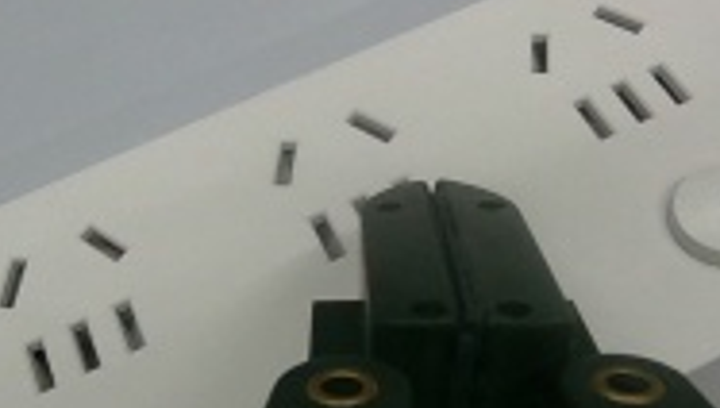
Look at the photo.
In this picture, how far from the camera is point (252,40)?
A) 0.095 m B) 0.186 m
B
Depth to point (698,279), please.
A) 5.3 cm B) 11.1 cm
B
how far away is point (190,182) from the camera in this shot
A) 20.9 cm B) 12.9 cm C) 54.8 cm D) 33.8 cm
B
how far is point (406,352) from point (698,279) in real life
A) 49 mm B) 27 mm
A
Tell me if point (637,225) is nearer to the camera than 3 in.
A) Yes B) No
B
